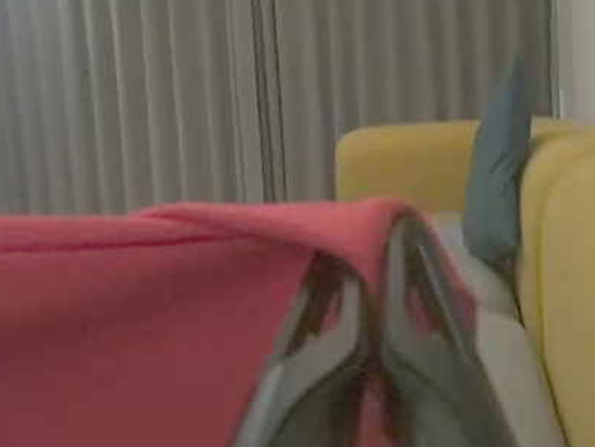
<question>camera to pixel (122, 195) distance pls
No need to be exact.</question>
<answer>13 feet.</answer>
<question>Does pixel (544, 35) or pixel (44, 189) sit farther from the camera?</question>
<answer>Pixel (44, 189).</answer>
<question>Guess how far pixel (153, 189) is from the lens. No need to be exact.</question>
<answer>13 feet.</answer>
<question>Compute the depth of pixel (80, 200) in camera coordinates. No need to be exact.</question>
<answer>13 feet.</answer>
